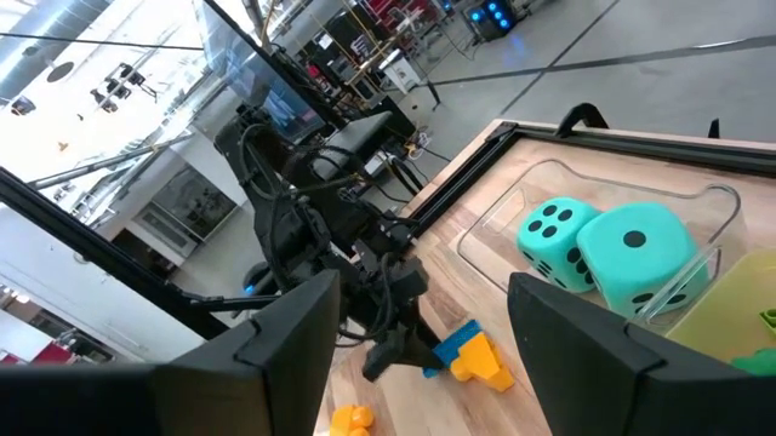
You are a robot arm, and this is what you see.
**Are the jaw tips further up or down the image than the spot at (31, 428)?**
up

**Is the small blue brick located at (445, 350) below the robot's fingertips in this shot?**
yes

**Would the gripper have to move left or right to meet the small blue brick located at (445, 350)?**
right

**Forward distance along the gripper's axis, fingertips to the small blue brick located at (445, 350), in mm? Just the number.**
325

